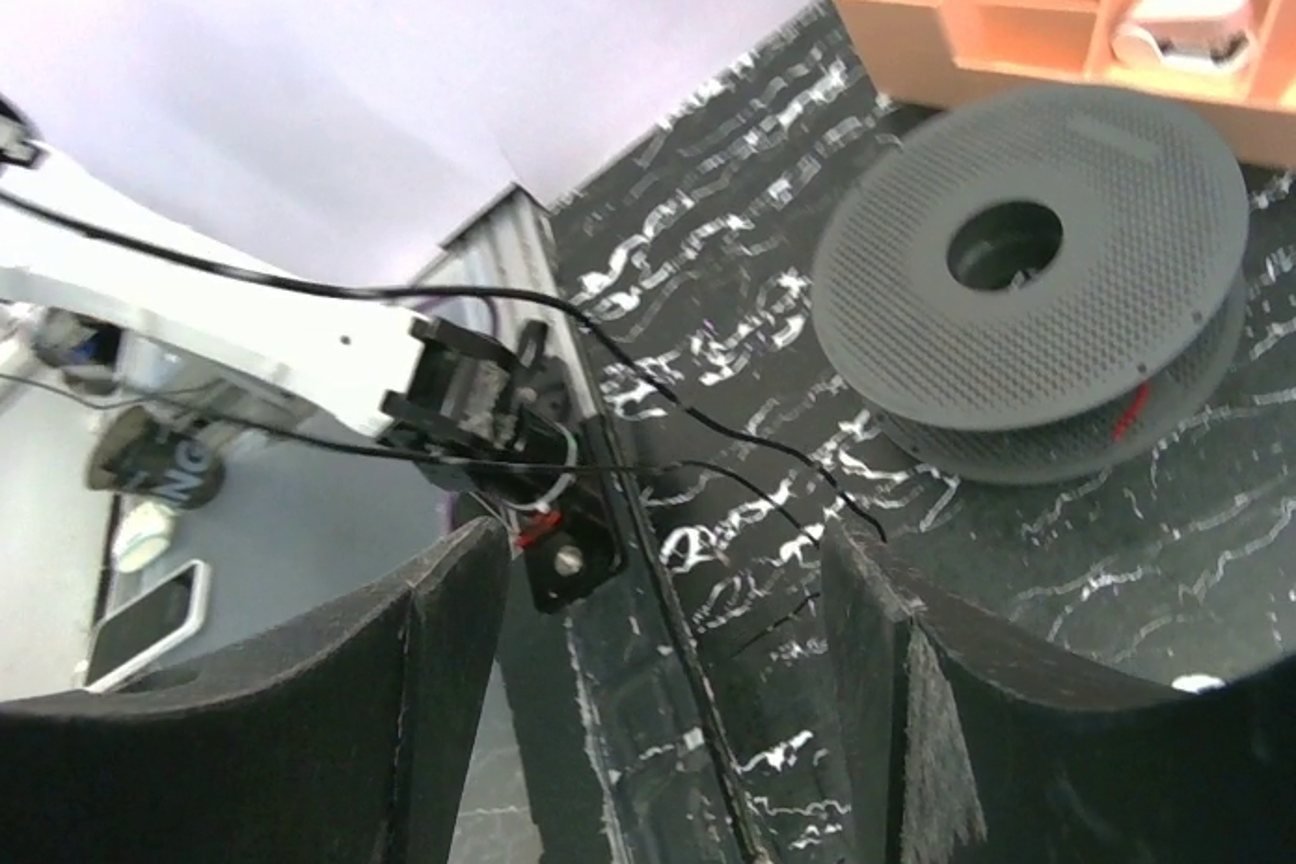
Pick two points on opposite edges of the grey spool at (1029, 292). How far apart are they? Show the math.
Actual span ≈ 20.5 cm
Edges: (1029, 86), (1029, 483)
Span in pixels = 483 − 86 = 397 px
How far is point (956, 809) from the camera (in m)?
0.07
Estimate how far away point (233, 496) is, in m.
0.79
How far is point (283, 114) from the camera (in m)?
0.63
